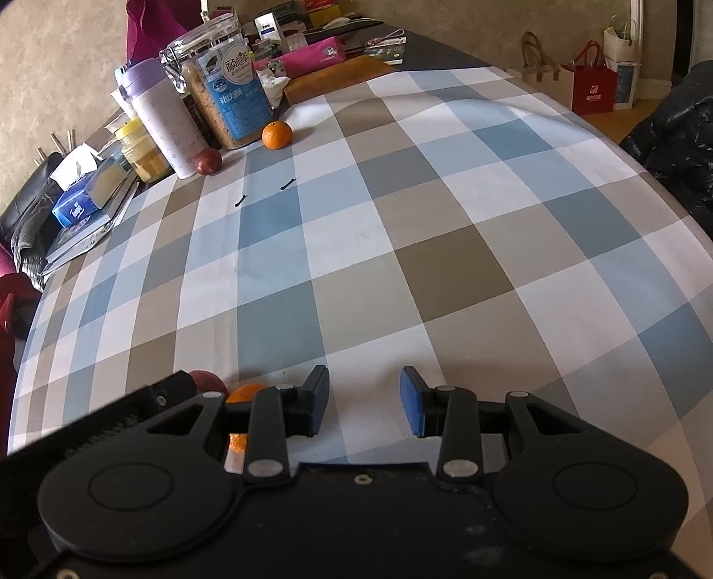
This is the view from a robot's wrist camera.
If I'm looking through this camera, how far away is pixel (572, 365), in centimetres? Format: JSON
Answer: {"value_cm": 16.0}
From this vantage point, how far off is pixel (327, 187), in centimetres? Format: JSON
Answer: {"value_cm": 30.0}
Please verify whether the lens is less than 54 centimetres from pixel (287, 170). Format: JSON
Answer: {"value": true}
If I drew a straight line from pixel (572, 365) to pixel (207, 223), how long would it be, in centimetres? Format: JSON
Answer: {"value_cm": 34.9}
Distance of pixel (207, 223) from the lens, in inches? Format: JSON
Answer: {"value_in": 12.7}
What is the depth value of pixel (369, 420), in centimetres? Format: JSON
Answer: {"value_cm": 17.3}
